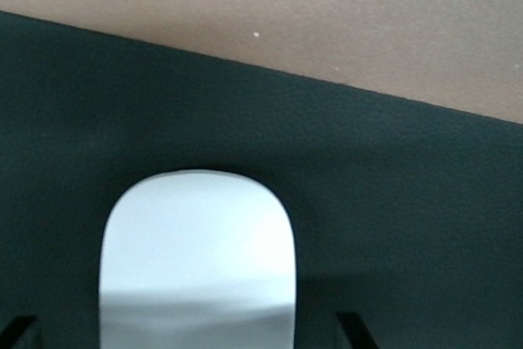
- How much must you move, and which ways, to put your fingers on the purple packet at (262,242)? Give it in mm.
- purple packet not visible
- At what distance from the camera does the mouse at (197,303) appear? Give it in mm.
- 145 mm
